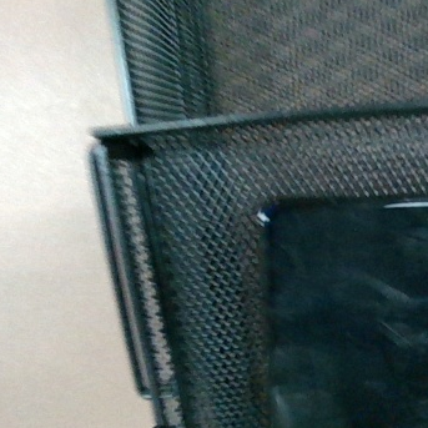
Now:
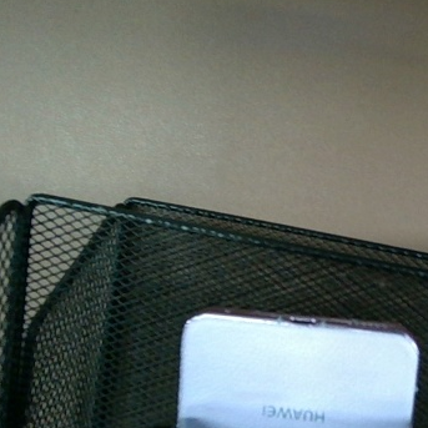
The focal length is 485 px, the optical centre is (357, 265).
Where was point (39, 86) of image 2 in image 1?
out of view
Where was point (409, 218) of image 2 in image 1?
out of view
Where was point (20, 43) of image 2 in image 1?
out of view
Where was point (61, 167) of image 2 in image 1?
out of view
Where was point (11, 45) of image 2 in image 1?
out of view
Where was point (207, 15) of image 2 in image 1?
out of view
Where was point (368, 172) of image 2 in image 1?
out of view
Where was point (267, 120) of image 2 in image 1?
out of view
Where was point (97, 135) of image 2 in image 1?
out of view
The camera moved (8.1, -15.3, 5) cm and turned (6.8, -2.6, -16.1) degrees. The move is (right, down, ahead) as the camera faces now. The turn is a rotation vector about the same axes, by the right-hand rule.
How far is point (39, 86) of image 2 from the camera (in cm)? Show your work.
Same point in image 1: out of view, so can't triangulate
Depth by eye ≈ 22.0 cm
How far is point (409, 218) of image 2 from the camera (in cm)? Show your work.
Same point in image 1: out of view, so can't triangulate
Depth by eye ≈ 23.0 cm
